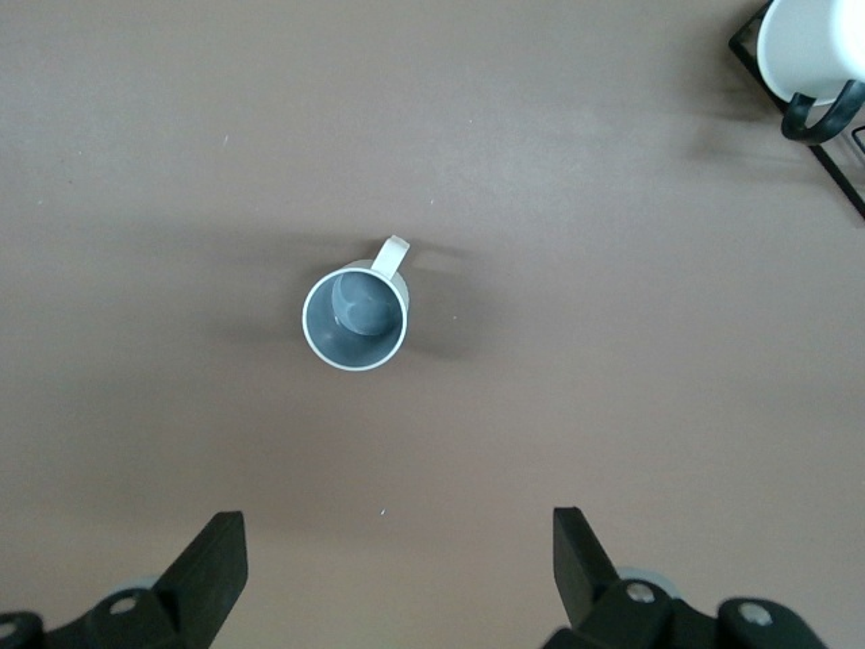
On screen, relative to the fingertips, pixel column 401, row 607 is lower.
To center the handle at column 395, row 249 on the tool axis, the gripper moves 2 cm left and 9 cm up.
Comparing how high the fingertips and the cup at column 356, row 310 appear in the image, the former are lower.
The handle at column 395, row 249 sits 30 cm from the gripper's fingertips.
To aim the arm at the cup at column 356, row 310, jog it 6 cm left and 4 cm up.
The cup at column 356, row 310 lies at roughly 49 cm from the camera.
